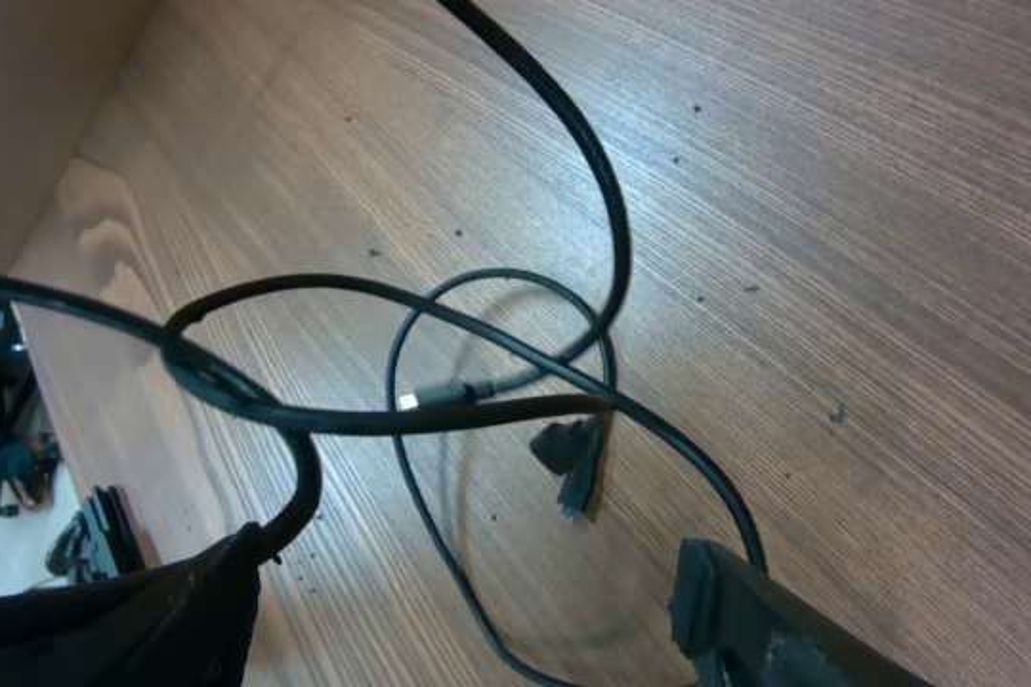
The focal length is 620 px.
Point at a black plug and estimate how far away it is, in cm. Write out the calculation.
Location: (568, 445)
Edge pixels: (537, 457), (596, 469)
Size in the image = sqrt((596 - 537)^2 + (469 - 457)^2) = 60 px
Physical size: about 3.4 cm
Distance = focal length * physical size / size in the image = 620 * 3.4 / 60 = 35.1 cm
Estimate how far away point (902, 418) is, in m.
0.264
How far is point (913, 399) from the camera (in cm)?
26.3
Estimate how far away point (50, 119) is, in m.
0.692
